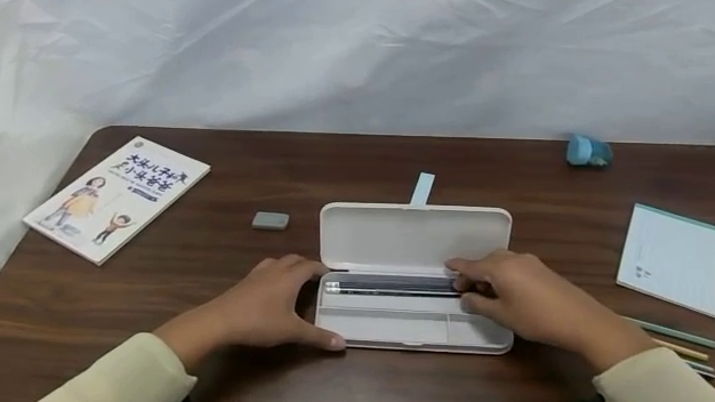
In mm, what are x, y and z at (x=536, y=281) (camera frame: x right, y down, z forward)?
(159, 78, 488)

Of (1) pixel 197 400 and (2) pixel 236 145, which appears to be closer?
(1) pixel 197 400

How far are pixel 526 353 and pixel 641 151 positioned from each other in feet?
1.310

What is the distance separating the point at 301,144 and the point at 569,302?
473 millimetres

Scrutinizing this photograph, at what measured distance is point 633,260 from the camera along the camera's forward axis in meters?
0.638

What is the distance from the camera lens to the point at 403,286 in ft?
1.982

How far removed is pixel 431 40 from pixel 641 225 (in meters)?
0.359

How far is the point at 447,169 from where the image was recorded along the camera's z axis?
0.756 m

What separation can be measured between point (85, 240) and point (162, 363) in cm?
31.2

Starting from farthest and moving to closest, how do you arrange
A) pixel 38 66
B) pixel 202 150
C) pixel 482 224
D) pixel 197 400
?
1. pixel 202 150
2. pixel 38 66
3. pixel 482 224
4. pixel 197 400

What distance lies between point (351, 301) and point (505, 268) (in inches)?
6.85

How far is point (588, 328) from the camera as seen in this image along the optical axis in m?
0.451

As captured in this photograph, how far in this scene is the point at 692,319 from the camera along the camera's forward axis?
593 millimetres

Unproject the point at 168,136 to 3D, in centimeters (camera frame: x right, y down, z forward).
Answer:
(-30.7, -11.6, 83.3)

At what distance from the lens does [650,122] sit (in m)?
0.739

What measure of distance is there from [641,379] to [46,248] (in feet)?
2.132

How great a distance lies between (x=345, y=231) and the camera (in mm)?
585

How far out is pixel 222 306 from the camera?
47.9cm

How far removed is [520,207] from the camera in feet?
2.283

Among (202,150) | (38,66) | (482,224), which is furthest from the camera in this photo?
(202,150)

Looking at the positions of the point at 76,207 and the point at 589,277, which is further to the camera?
the point at 76,207

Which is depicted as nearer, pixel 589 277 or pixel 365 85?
pixel 589 277

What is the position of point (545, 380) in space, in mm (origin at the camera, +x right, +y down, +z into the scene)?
(182, 194, 543)
